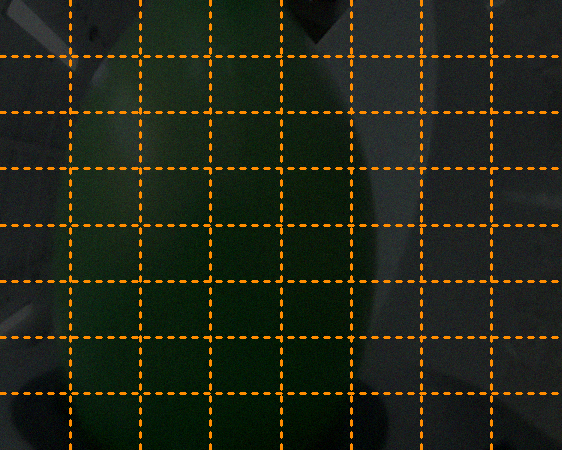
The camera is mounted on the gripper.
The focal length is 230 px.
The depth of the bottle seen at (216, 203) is 72 mm.
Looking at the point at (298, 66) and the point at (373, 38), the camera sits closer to the point at (298, 66).
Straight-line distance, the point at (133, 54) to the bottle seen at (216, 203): 66 mm.
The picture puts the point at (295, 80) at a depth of 82 mm.
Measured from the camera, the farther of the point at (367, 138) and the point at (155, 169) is the point at (367, 138).
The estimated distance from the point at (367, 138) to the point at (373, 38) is 279 mm.
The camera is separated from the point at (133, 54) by 62 mm.
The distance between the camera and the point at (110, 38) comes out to 2393 mm.
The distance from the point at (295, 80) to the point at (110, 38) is 4489 mm.
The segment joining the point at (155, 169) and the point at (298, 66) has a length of 67 mm.
